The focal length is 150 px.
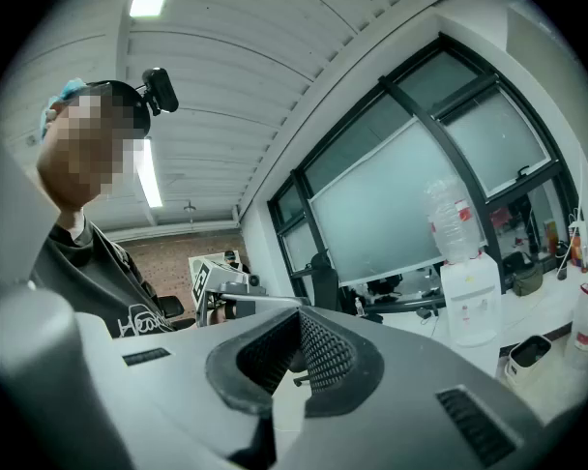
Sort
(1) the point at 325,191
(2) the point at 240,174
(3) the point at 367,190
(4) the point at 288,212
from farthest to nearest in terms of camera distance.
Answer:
(4) the point at 288,212 → (2) the point at 240,174 → (1) the point at 325,191 → (3) the point at 367,190

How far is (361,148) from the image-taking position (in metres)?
1.415

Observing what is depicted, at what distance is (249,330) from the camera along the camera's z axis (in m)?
0.069

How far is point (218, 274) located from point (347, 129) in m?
2.033

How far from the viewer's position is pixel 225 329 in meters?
0.066

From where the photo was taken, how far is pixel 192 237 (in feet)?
9.386

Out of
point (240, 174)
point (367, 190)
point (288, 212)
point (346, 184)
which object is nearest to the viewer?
point (367, 190)

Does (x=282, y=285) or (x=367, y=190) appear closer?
(x=367, y=190)

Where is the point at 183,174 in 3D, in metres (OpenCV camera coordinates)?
(-1.627, -0.880, 1.762)

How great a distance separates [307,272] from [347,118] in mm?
2192

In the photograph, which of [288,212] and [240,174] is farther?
[288,212]

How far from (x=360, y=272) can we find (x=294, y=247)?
122.0 cm

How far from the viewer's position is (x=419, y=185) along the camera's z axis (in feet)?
3.276

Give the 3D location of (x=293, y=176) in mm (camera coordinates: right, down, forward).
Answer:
(-10, -913, 2181)

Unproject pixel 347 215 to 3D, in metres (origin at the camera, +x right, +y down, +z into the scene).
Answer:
(0.628, -0.233, 1.637)

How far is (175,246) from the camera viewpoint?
2573mm

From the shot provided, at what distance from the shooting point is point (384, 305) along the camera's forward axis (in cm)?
140.4

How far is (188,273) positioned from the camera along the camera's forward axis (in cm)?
252.8

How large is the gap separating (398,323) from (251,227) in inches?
114.09

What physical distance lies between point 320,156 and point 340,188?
0.631m

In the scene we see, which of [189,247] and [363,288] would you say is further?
[189,247]

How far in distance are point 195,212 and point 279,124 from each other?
239.6 centimetres

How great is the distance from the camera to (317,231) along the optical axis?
1.973m
